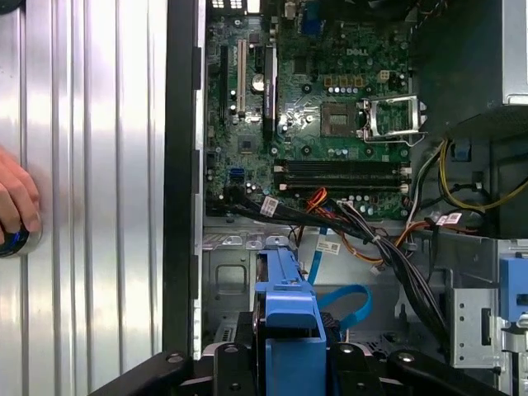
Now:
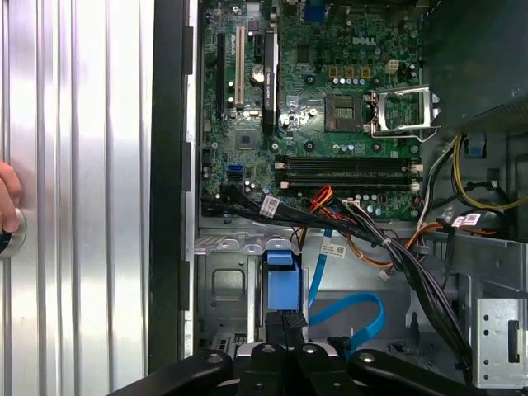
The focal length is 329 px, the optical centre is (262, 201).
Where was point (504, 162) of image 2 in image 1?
[488, 166]
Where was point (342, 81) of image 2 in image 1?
[337, 89]
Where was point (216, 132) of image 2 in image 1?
[219, 137]
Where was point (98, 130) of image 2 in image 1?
[109, 135]
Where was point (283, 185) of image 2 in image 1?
[281, 186]
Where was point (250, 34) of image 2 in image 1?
[251, 46]
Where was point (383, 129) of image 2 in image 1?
[374, 134]
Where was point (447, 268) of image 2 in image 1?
[431, 263]
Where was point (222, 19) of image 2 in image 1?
[225, 32]
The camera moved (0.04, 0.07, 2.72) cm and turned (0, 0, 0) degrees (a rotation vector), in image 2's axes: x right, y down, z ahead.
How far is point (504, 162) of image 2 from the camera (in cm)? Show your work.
Match in image 1: (488, 166)
Lens distortion: small
Without the rotation = (488, 166) rotated by (0, 0, 0) degrees = (488, 166)
Shift in x = 488 - 504 = -16 px
Pixels from centre = 488 - 262 = 226 px
Depth = (focal length * move right - pixels from centre * move ahead) / shift = (329 * 0.04 - 226 * 2.72) / (-16) = (13.16 - 614.72) / (-16) = -601.56 / (-16) = 37.6 cm
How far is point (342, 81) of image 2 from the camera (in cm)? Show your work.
Match in image 1: (337, 89)
Lens distortion: small
Without the rotation = (337, 89) rotated by (0, 0, 0) degrees = (337, 89)
Shift in y = 89 - 81 = 8 px, too small to triangulate
Estimated depth: about 36.1 cm
